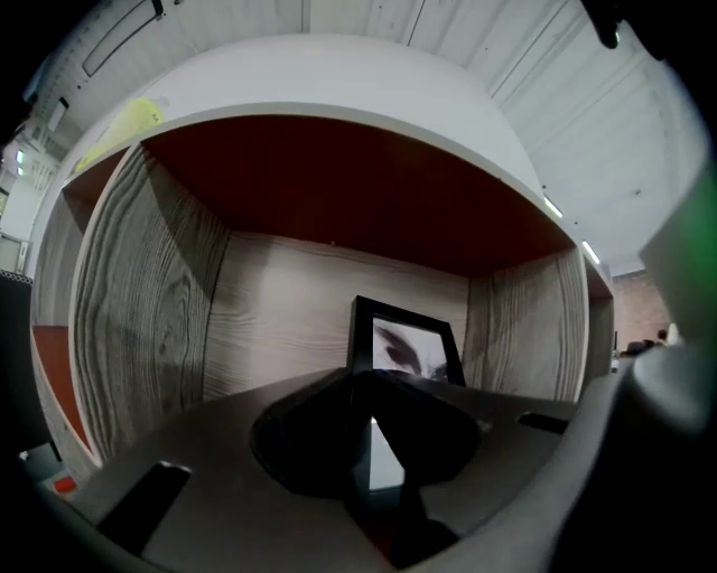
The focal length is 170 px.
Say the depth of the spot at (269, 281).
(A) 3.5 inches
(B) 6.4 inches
(B)
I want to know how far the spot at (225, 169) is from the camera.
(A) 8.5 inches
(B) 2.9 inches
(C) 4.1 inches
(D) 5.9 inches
(B)
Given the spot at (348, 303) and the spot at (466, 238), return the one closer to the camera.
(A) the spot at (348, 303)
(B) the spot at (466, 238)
(B)
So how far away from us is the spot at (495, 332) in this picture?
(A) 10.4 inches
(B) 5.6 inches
(B)
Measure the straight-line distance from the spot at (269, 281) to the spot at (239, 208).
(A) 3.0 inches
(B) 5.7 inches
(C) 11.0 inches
(A)
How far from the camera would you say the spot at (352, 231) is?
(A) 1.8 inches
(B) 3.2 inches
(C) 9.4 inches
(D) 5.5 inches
(D)
